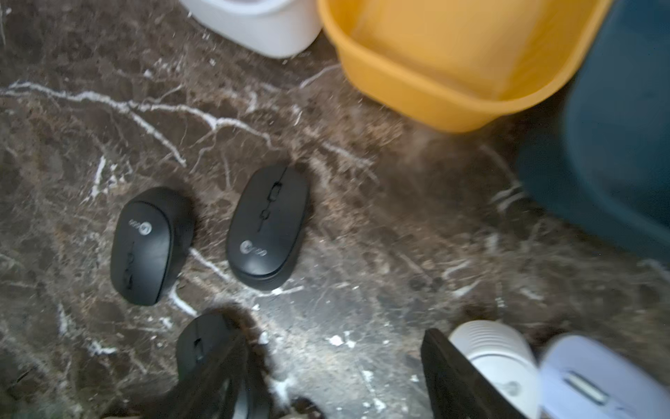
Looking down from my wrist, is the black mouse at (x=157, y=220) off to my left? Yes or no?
Yes.
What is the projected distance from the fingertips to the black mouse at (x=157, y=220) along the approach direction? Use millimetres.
104
